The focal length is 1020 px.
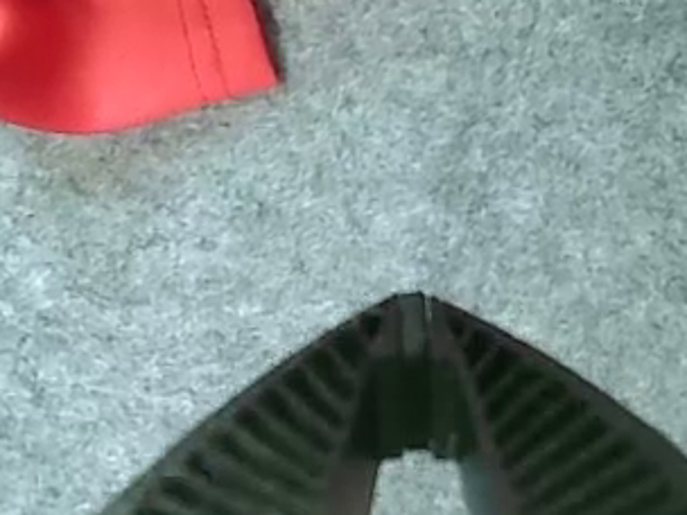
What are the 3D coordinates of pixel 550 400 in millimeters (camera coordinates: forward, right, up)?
(109, 22, -15)

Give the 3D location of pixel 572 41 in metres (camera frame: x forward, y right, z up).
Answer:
(0.219, 0.050, 0.048)

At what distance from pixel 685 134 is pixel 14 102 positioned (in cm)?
14.8

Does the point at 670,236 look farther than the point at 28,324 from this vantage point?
No

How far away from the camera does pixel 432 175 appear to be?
23.6 cm

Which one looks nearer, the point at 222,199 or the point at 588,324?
the point at 588,324

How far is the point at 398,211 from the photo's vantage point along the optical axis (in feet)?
0.790

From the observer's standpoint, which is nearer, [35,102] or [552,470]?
[552,470]

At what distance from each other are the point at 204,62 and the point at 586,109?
89mm

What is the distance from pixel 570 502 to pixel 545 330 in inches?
5.66

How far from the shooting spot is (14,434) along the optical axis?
28.8 centimetres

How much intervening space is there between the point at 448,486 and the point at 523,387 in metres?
0.147

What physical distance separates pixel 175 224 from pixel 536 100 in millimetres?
95

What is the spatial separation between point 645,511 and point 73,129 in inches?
7.19

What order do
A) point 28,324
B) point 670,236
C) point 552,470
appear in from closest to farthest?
point 552,470 < point 670,236 < point 28,324

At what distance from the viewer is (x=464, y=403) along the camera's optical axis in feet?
0.370

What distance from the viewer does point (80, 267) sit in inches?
10.66

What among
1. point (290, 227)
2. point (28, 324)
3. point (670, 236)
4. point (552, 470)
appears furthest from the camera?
point (28, 324)

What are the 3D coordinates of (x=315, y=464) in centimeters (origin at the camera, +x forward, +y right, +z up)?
(10.4, -0.3, -2.0)

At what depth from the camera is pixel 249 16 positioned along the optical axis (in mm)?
235

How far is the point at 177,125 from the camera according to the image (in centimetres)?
25.3

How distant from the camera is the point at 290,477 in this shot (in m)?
0.102

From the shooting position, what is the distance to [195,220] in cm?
25.8
